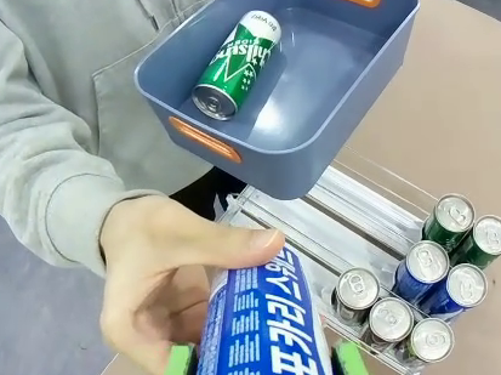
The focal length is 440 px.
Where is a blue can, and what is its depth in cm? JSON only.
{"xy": [423, 268], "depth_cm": 48.2}
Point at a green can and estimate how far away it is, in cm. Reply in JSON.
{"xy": [450, 221], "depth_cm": 49.9}
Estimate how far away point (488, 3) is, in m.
2.03
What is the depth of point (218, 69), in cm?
41.7
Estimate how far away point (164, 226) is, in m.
0.23
